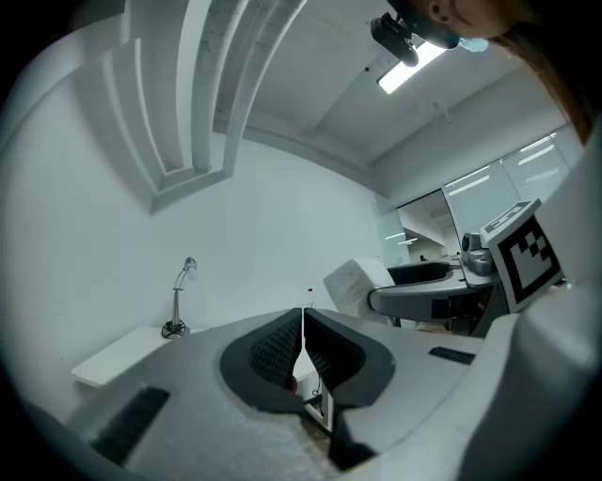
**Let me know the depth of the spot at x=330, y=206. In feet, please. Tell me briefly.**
Maybe 5ft.

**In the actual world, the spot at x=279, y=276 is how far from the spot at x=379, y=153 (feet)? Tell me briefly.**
They're about 10ft apart.

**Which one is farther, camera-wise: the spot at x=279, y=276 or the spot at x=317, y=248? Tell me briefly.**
I'd go with the spot at x=317, y=248.

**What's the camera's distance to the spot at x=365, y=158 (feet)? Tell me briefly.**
The spot at x=365, y=158 sits about 9ft away.

